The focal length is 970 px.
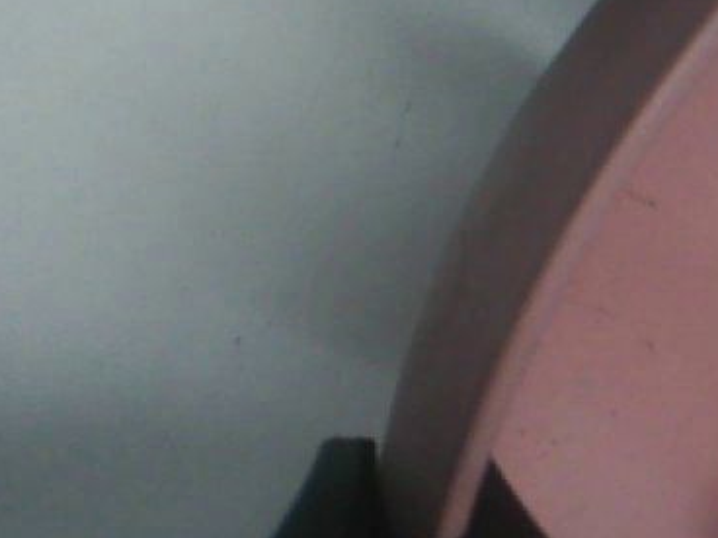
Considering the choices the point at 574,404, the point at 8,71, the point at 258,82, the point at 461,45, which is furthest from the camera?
the point at 461,45

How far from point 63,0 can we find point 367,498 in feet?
0.51

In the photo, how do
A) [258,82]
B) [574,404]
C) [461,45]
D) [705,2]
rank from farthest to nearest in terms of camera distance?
[461,45]
[258,82]
[574,404]
[705,2]

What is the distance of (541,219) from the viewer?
80mm

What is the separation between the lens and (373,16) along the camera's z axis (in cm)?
25.9

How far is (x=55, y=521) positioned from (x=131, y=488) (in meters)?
0.02

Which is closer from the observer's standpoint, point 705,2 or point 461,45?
point 705,2

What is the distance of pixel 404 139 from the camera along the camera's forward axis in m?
0.27

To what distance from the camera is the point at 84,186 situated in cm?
22.7

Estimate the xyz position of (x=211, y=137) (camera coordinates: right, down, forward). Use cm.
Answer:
(-3.6, -3.3, 24.1)

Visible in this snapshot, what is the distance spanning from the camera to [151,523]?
260 millimetres

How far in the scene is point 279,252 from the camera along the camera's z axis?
261 mm

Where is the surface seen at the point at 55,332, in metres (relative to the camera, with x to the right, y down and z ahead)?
(-0.071, 0.015, 0.232)

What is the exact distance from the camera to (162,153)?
0.23 m

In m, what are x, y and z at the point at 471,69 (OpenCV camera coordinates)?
(0.033, -0.058, 0.281)

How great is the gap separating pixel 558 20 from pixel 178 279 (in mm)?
141

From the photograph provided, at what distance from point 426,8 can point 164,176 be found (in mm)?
87

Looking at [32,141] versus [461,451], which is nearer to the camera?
[461,451]

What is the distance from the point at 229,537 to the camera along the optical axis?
275mm

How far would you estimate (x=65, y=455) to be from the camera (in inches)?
9.50

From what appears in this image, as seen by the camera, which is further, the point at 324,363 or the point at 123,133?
the point at 324,363

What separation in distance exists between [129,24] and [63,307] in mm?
67

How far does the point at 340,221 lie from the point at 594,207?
0.20 m
